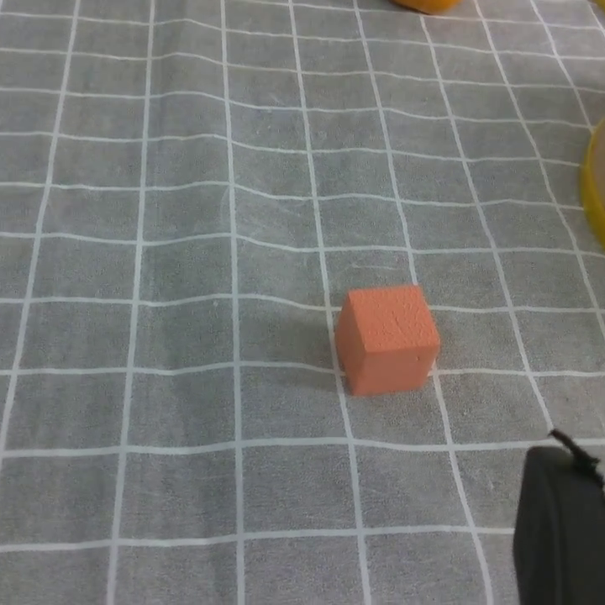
Operator: I need the width of the orange cube.
[A] 0.09 m
[B] 0.01 m
[C] 0.05 m
[D] 0.03 m
Robot: C
Operator: Checking: how far is the orange cube from my camera right now?
[A] 0.32 m
[B] 0.64 m
Robot: A
